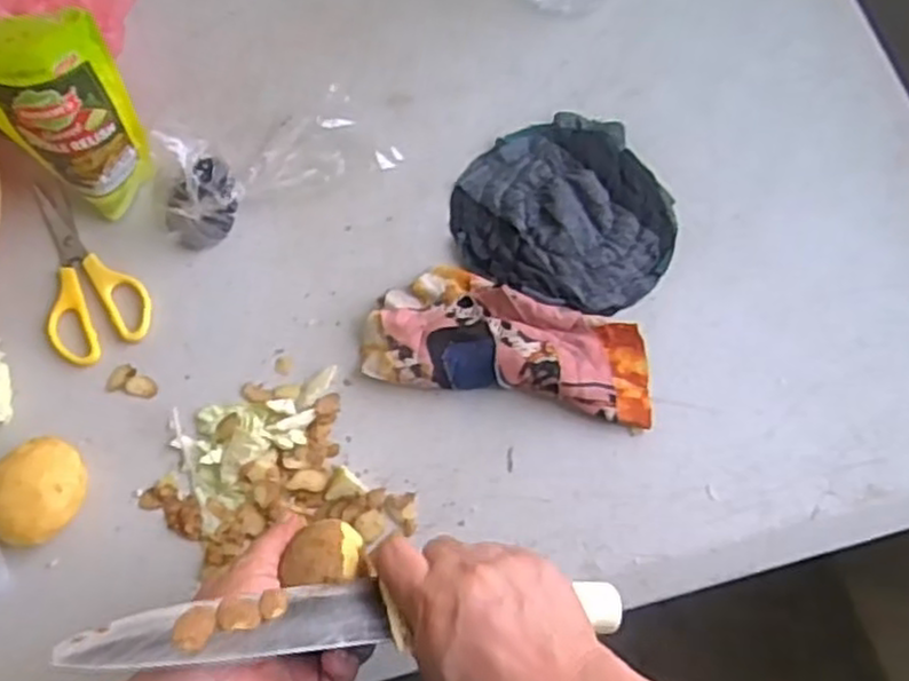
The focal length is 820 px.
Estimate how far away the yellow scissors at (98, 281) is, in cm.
56.8
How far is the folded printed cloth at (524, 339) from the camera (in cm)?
52.5
